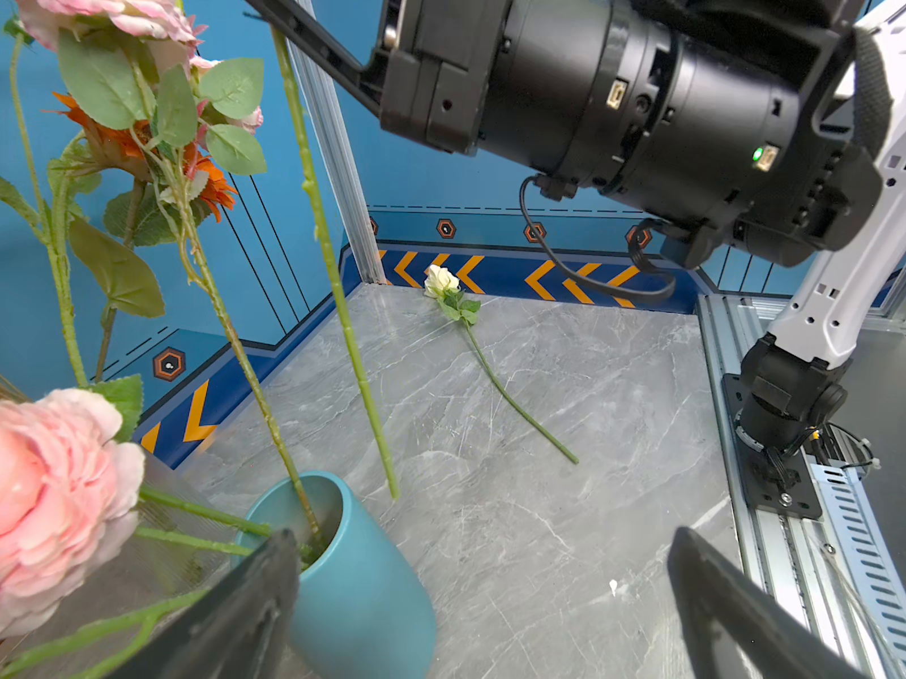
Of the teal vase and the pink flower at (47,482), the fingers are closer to the pink flower.
